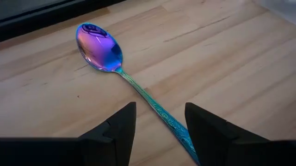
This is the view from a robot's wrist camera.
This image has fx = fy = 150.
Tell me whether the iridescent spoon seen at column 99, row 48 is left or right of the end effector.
Left
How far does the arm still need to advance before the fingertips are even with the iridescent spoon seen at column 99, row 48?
About 7.2 cm
